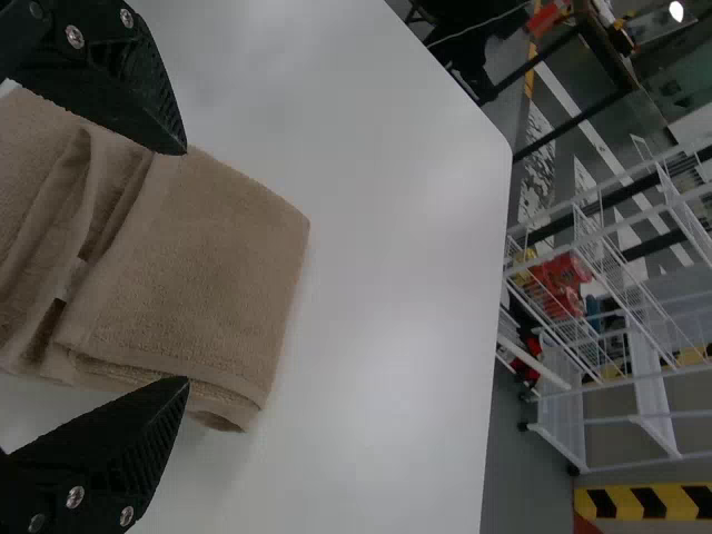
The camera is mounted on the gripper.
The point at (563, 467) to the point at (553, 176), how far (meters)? Best guess: 2.462 meters.
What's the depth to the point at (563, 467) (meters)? Depth: 2.009 meters.
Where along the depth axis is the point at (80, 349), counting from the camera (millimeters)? Close to 242 millimeters.
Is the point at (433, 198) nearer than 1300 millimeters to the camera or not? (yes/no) Yes.
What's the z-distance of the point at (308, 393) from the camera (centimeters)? 35.5 centimeters, roughly.
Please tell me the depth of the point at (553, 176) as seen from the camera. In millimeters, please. 3668 millimeters, roughly.
